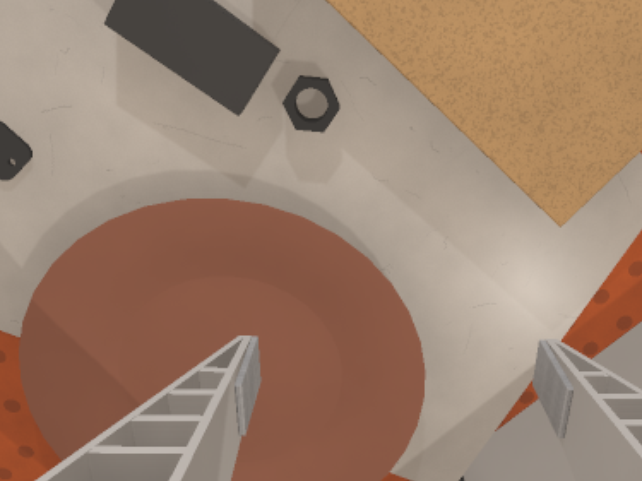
**Question:** Not the pixel distance, the real one: how far is the box near (533, 9) from the block near (190, 33)?
A) 9.8 in
B) 6.3 in
**Answer:** B

**Question:** How much distance separates the camera from the plate near (208, 295)?
A) 6.9 in
B) 14.2 in
**Answer:** B

**Question:** What distance is the box near (533, 9) from the camera at?
A) 5.8 in
B) 10.9 in
C) 1.7 in
D) 3.1 in
**Answer:** B

**Question:** dist the surface at (540, 103) to the plate near (208, 295)?
A) 14.5 in
B) 24.8 in
C) 42.5 in
D) 8.4 in
**Answer:** D

**Question:** What's the distance from my viewpoint to the nut near (312, 122)?
A) 12.4 in
B) 6.8 in
C) 3.8 in
**Answer:** A

**Question:** For the log: distance between the nut near (312, 122) and the surface at (319, 278)?
A) 12.8 in
B) 3.5 in
C) 1.8 in
D) 6.7 in
**Answer:** B

**Question:** What's the range from the camera to the surface at (303, 163)?
A) 13.2 in
B) 23.5 in
C) 41.6 in
**Answer:** A

